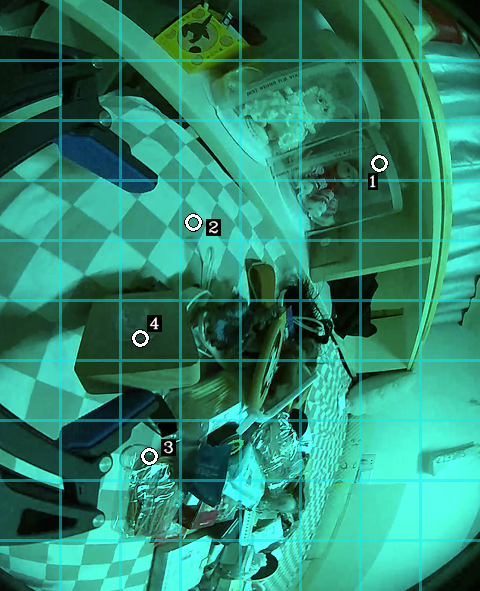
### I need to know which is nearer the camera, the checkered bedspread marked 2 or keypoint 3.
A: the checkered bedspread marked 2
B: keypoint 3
B

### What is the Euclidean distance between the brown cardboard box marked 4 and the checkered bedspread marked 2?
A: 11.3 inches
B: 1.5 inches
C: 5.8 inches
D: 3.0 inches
C

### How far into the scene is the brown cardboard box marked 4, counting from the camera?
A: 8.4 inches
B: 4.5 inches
B

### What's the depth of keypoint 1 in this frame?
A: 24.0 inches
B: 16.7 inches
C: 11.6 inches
C

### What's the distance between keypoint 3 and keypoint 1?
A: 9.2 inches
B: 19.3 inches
B

